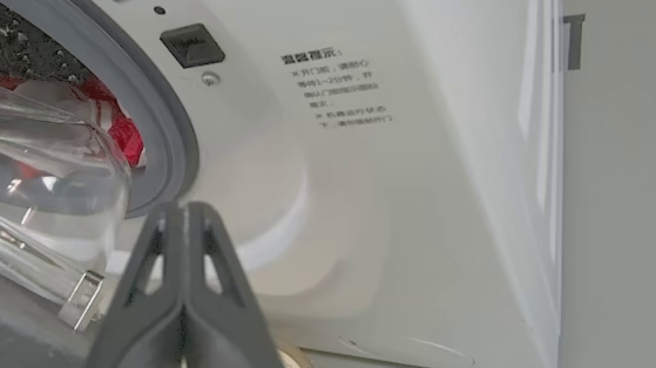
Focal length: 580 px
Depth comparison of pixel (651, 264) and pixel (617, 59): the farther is pixel (617, 59).
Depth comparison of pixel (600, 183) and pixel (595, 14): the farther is pixel (595, 14).
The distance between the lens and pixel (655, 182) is 59 cm.
